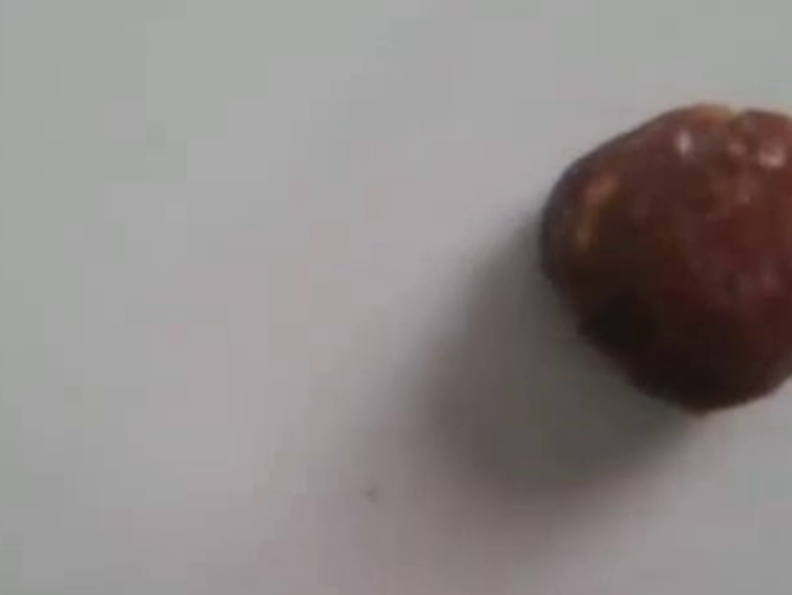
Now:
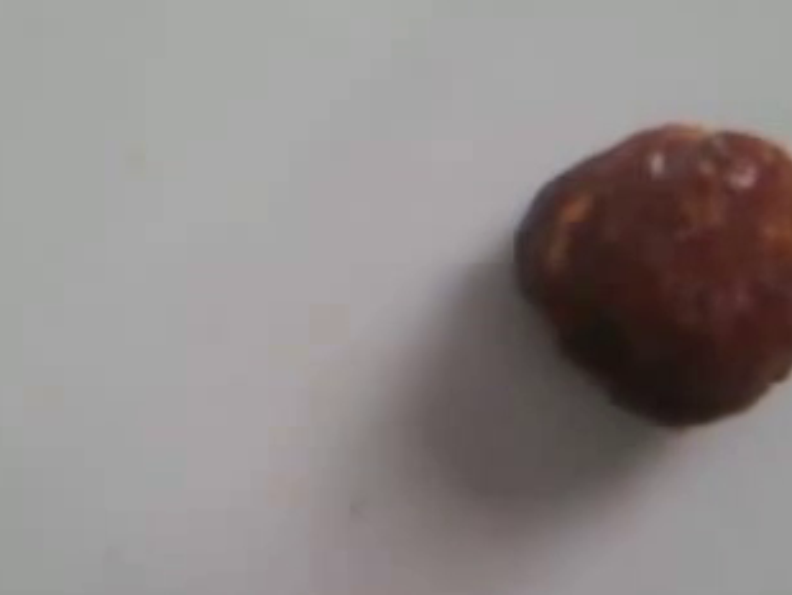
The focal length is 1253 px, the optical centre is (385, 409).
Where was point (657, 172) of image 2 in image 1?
[685, 151]
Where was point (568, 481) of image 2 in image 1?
[589, 468]
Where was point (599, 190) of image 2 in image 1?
[626, 169]
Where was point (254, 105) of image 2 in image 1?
[269, 86]
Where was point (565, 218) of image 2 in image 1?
[592, 197]
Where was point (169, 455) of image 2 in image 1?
[183, 443]
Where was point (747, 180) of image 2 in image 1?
[776, 158]
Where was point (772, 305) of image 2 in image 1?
out of view
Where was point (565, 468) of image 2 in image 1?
[586, 455]
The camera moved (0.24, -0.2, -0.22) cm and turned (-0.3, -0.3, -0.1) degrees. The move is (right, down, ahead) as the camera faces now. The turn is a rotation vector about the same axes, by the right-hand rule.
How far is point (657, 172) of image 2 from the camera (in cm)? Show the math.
Match in image 1: (685, 151)
Lens distortion: small
Corrected for the turn = (685, 151) rotated by (0.3, 0.3, 0.1) degrees = (693, 144)
Shift in x = 693 - 657 = 36 px
Pixels from centre = 693 - 385 = 308 px
Depth = (focal length * move right - pixels from centre * move ahead) / shift = (1253 * 0.24 - 308 * (-0.22)) / 36 = (300.72 - (-67.76)) / 36 = 368.48 / 36 = 10.2 cm
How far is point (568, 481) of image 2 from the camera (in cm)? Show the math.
Match in image 1: (589, 468)
Lens distortion: small
Corrected for the turn = (589, 468) rotated by (0.3, 0.3, 0.1) degrees = (596, 462)
Shift in x = 596 - 568 = 28 px
Pixels from centre = 596 - 385 = 211 px
Depth = (focal length * move right - pixels from centre * move ahead) / shift = (1253 * 0.24 - 211 * (-0.22)) / 28 = (300.72 - (-46.42)) / 28 = 347.14 / 28 = 12.4 cm
